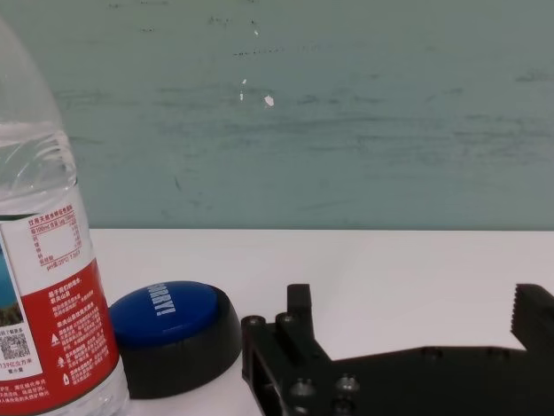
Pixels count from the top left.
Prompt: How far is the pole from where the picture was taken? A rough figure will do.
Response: not found

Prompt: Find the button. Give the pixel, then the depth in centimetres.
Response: column 174, row 334, 29 centimeters

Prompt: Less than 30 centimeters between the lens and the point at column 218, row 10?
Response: nope

